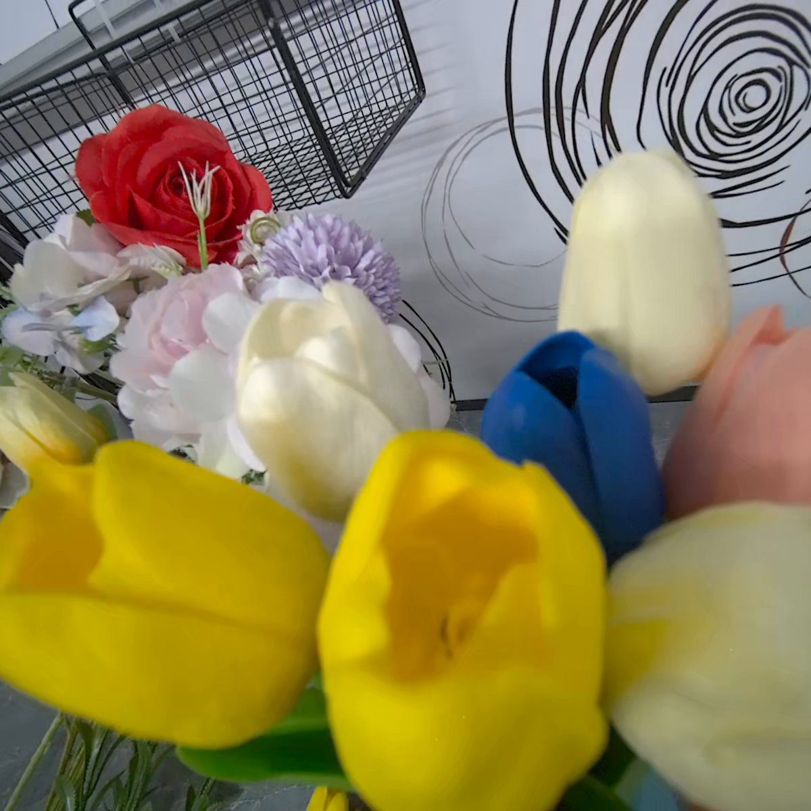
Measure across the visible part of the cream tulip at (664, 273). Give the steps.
Real size ≈ 2.9 cm
Edge pixels: (566, 258), (729, 283)
Apparent size = √((729 - 566)² + (283 - 258)²) = 165 px
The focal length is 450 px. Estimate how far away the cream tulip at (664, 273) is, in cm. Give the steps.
Distance = focal length × real size / apparent size = 450 × 2.9 / 165 = 7.9 cm
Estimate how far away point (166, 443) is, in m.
0.15
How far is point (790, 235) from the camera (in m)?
0.37
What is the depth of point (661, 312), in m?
0.08
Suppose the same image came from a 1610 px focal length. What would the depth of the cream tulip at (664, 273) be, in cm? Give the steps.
Distance = focal length × real size / apparent size = 1610 × 2.9 / 165 = 28.3 cm
